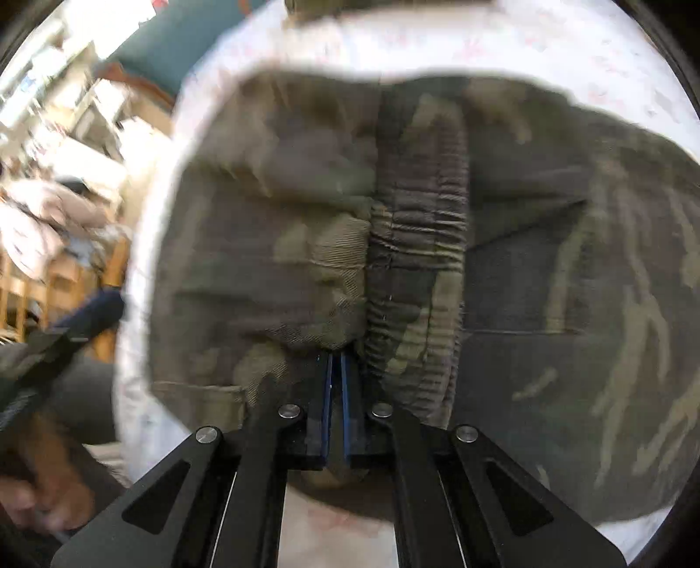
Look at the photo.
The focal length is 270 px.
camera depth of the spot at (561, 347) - 0.09 meters
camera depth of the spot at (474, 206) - 0.11 meters
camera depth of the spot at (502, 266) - 0.11 meters
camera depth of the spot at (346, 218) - 0.13 meters
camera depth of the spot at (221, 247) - 0.13 meters
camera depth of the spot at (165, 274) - 0.14 meters
